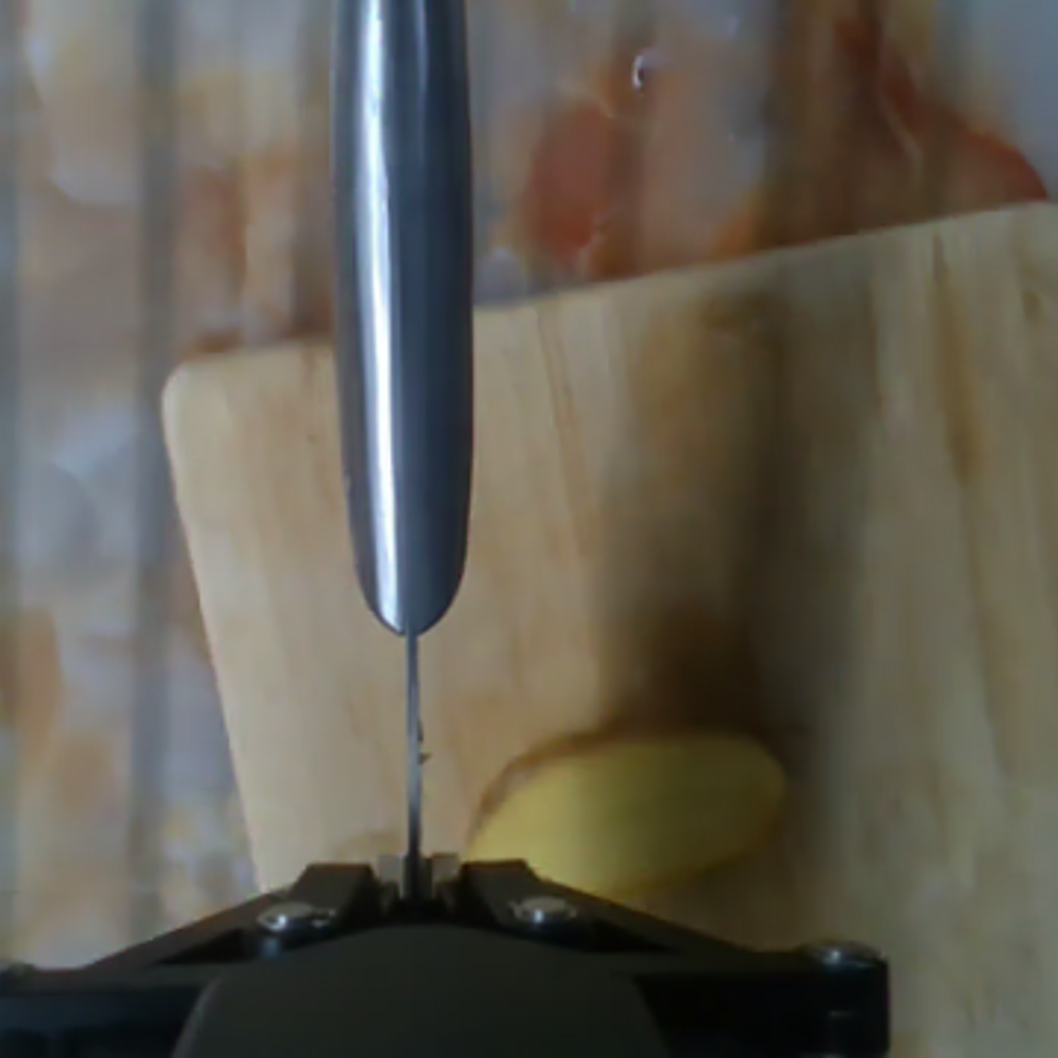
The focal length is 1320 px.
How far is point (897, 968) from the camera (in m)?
0.35
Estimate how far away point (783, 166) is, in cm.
34.7
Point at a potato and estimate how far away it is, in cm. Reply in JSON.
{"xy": [630, 812], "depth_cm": 33.3}
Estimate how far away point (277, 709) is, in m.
0.34
